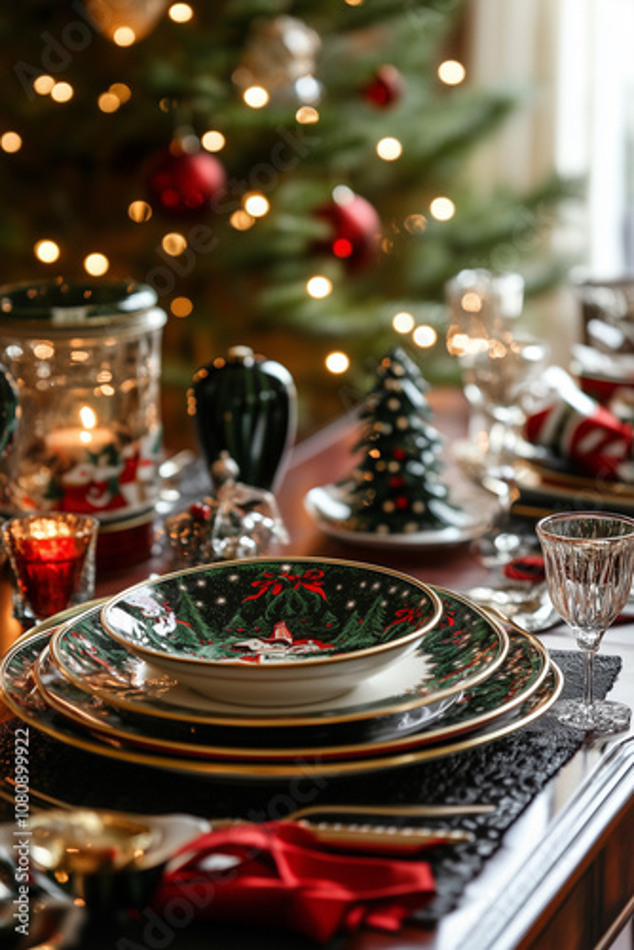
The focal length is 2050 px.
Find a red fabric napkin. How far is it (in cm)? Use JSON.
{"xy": [293, 882], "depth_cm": 87.0}
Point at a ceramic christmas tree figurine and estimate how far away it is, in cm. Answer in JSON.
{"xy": [399, 458], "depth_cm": 131.7}
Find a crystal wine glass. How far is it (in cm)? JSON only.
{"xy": [492, 388], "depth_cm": 140.7}
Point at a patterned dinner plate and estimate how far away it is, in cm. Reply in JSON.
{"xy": [312, 738], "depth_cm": 95.9}
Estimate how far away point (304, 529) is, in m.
1.310
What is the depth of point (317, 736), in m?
0.960
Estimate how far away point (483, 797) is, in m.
0.945
